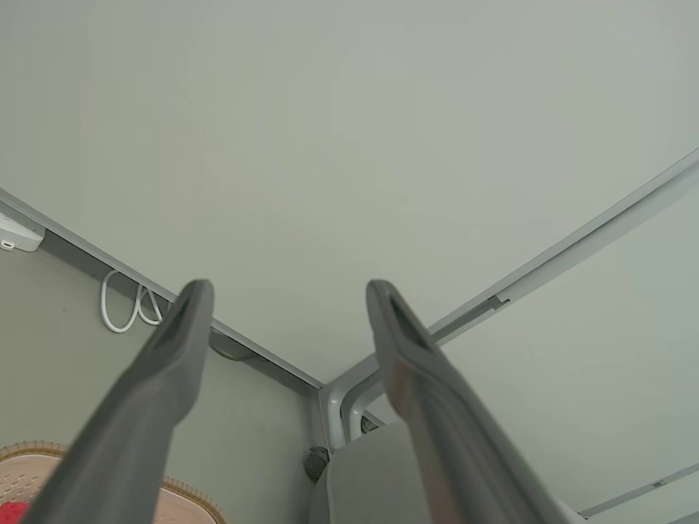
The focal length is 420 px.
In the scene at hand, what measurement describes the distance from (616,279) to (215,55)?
2.764 feet

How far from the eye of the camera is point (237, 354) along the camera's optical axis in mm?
900

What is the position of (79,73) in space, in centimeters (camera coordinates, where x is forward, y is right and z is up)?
(51.0, -35.6, 25.0)

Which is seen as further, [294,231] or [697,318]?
[697,318]

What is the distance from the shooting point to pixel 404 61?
0.574 meters

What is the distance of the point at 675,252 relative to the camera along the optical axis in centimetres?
85.6

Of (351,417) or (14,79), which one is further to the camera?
(351,417)

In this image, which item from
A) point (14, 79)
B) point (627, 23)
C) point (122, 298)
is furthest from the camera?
point (122, 298)

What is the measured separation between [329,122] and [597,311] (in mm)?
703

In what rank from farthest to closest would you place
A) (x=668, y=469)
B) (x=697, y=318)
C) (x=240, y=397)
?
(x=668, y=469) → (x=697, y=318) → (x=240, y=397)

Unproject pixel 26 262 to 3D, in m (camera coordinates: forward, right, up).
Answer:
(0.627, -0.531, -0.001)

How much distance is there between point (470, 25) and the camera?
56.1 cm

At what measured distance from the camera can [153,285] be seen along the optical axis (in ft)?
2.356

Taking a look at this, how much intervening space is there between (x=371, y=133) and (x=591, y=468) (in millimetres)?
1322

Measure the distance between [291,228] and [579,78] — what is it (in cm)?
47.9

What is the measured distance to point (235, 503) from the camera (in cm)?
67.2

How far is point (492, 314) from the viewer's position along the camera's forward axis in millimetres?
894

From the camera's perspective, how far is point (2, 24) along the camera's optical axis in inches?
18.15

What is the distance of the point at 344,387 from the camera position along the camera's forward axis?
95.8 cm

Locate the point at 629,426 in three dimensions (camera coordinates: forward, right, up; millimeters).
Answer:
(1228, 779, -460)

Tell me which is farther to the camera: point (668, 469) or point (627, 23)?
point (668, 469)

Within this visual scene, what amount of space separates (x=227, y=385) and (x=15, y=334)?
1.282 feet

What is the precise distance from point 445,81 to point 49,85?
54.1 cm
